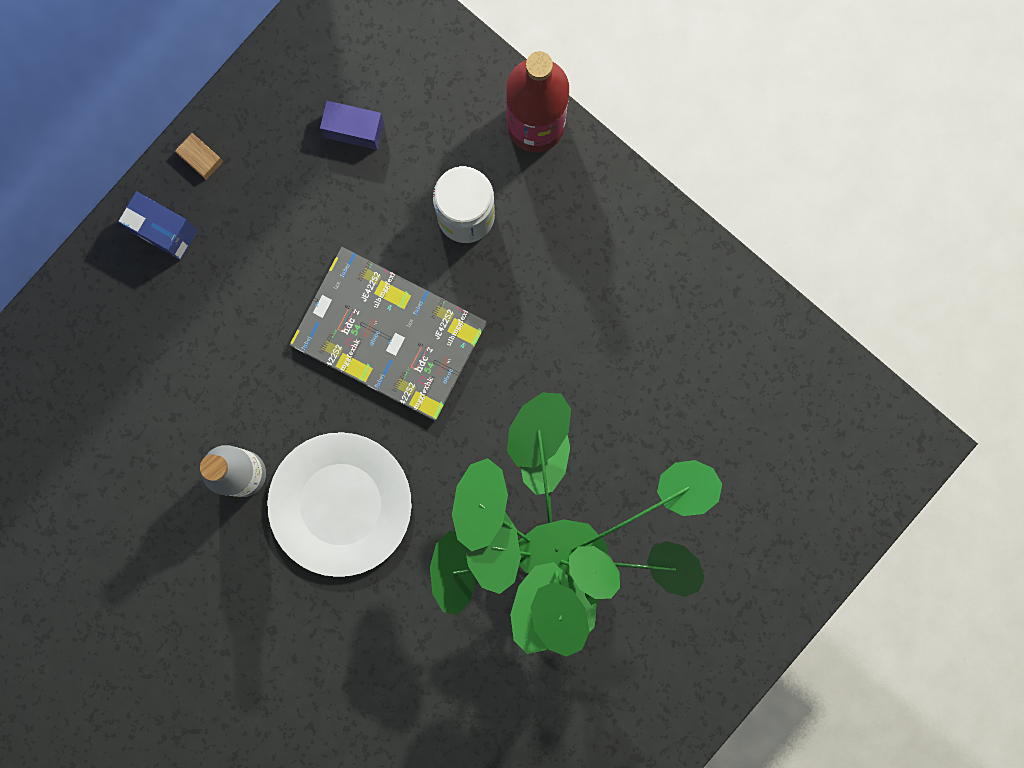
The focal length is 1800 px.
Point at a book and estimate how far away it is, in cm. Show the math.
Location: (388, 333)
Opposite edges: (316, 296), (460, 371)
Apparent span = sqrt((460 - 316)^2 + (371 - 296)^2) = 162 px
Real span ≈ 20.9 cm
Distance from the camera = focal length * real span / apparent span = 1800 * 20.9 / 162 = 232.2 cm
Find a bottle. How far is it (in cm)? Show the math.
Location: (537, 103)
Opposite edges: (506, 101), (567, 101)
Apparent span = 567 - 506 = 61 px
Real span ≈ 7.3 cm
Distance from the camera = focal length * real span / apparent span = 1800 * 7.3 / 61 = 215.4 cm
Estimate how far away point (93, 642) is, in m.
2.29
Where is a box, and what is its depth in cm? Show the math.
Location: (158, 225)
Opposite edges: (126, 207), (190, 243)
Apparent span = sqrt((190 - 126)^2 + (243 - 207)^2) = 73 px
Real span ≈ 9.5 cm
Distance from the camera = focal length * real span / apparent span = 1800 * 9.5 / 73 = 234.2 cm
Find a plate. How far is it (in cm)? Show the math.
Location: (339, 504)
Opposite edges: (339, 433), (339, 576)
Apparent span = 576 - 433 = 143 px
Real span ≈ 18.1 cm
Distance from the camera = focal length * real span / apparent span = 1800 * 18.1 / 143 = 227.8 cm
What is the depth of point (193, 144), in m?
2.32
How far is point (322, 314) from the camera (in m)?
2.31
